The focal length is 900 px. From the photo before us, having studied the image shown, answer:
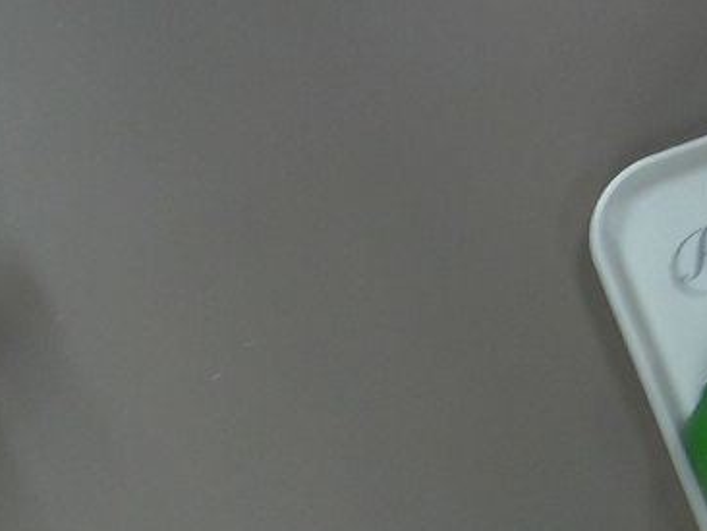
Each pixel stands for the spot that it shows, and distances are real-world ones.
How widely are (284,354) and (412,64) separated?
0.139 m

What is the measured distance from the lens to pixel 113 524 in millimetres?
407

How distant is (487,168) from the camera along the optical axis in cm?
39.1

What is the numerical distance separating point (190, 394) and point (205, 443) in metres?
0.023

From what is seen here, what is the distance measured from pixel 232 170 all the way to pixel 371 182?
6.3cm

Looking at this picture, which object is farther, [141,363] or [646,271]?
[141,363]

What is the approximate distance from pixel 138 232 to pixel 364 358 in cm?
11.8

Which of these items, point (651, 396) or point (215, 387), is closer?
point (651, 396)

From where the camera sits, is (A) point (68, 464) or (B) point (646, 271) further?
(A) point (68, 464)

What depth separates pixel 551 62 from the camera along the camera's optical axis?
1.277ft

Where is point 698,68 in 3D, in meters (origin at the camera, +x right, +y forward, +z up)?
(0.145, 0.381, 0.083)

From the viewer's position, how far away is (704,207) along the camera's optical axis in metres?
0.377

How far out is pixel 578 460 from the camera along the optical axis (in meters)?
0.382

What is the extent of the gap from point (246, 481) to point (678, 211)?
0.222m

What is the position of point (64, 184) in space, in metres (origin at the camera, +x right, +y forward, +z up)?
(-0.132, 0.415, 0.037)

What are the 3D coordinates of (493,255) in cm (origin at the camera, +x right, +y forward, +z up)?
(6.1, 38.9, 0.4)

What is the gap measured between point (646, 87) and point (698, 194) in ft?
0.164

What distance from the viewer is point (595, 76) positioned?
386 mm

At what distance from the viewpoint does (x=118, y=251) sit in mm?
411

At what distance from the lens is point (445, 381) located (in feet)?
1.280

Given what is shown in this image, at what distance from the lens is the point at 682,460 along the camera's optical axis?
365 millimetres
